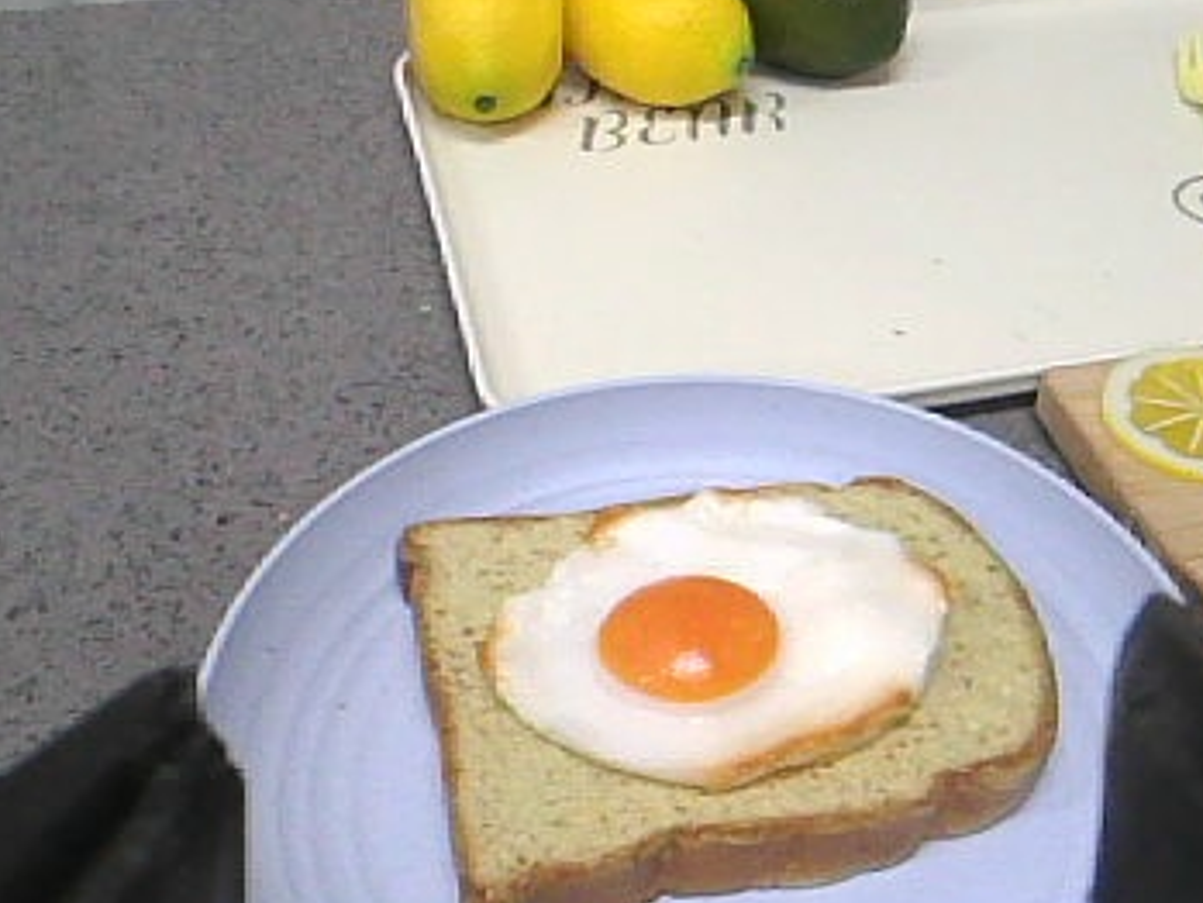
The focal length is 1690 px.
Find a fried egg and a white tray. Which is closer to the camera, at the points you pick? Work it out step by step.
Fried egg: pixel (729, 639), depth ≈ 37.0 cm
White tray: pixel (935, 229), depth ≈ 57.3 cm
Depths: 37.0 < 57.3
Closer: fried egg
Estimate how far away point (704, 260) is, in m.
0.56
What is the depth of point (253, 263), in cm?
55.2
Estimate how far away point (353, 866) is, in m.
0.36
